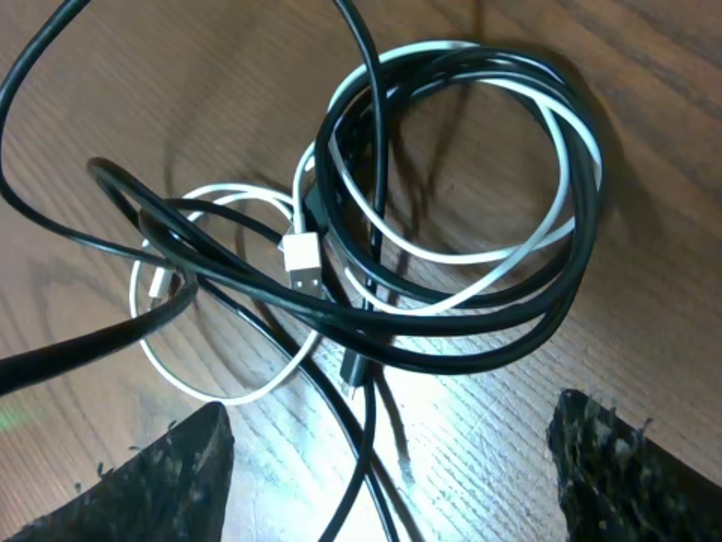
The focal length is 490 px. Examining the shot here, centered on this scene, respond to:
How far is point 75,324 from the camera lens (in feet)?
0.92

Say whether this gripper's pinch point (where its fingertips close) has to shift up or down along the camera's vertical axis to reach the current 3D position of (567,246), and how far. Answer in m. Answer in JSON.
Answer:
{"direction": "up", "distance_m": 0.043}

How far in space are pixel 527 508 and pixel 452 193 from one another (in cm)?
11.8

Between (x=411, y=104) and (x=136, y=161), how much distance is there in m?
0.15

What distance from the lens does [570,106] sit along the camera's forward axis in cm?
15.7

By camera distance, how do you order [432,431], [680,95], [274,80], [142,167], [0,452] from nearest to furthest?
[680,95] → [432,431] → [274,80] → [142,167] → [0,452]

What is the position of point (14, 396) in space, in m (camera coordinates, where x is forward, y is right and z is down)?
(0.305, -0.212, 0.077)

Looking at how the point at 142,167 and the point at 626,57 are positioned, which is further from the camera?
the point at 142,167

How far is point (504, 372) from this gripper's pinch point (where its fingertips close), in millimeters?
95

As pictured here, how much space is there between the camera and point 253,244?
0.23 m

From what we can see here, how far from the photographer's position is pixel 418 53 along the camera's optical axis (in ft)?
0.59

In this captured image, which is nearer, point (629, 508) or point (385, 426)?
point (629, 508)

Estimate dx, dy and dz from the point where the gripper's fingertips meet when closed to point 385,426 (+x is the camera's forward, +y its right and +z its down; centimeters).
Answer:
(10.2, 0.7, 2.8)

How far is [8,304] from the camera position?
0.31 metres

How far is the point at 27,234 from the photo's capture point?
29.9cm

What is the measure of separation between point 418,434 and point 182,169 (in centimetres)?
16.9

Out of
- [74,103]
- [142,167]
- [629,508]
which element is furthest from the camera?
[74,103]

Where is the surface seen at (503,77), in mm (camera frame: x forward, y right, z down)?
(169, 50, -68)

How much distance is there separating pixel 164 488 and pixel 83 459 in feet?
0.82

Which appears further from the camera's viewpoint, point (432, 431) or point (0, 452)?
point (0, 452)

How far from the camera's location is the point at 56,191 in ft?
0.94

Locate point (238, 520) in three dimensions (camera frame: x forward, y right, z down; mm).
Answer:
(229, -57, 116)

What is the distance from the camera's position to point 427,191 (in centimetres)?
19.0

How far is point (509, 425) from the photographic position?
176 mm

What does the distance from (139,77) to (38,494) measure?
0.25 metres

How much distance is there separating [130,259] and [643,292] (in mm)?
239

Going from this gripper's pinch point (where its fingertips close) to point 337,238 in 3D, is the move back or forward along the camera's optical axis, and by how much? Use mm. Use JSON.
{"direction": "forward", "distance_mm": 83}
